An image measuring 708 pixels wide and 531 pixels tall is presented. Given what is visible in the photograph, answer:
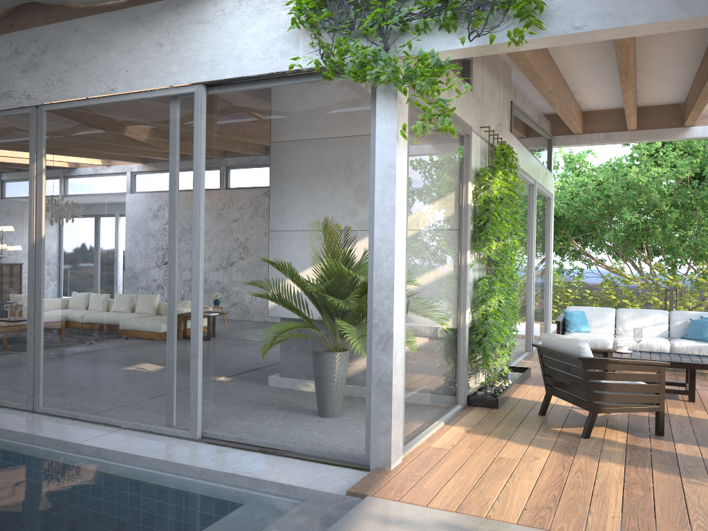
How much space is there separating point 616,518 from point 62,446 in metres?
3.87

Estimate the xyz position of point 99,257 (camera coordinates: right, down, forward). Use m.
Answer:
(-2.14, -0.07, 5.14)

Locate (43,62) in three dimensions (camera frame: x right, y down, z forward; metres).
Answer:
(-2.74, -1.79, 5.41)

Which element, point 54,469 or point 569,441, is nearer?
point 54,469

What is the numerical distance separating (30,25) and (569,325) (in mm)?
7426

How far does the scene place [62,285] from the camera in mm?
5325

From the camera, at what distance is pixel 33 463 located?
4.30m

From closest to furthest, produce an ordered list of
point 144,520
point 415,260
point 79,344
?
1. point 144,520
2. point 415,260
3. point 79,344

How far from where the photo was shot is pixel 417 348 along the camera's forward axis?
4.63m

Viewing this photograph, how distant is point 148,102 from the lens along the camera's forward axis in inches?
194

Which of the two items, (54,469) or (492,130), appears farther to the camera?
(492,130)

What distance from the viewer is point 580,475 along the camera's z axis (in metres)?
3.99

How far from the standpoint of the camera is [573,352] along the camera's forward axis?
4.98m

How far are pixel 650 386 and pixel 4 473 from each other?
4803mm

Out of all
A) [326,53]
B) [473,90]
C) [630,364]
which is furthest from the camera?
[473,90]

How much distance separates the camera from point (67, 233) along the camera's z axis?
530cm

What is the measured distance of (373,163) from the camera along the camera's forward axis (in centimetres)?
417

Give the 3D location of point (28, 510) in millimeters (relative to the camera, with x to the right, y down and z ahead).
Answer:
(-1861, 1402, 3508)

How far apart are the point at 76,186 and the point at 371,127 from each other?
273 cm

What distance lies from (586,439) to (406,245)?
2170mm

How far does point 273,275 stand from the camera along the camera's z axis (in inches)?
178

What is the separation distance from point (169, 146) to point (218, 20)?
3.36 feet

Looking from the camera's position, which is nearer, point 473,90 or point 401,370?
point 401,370
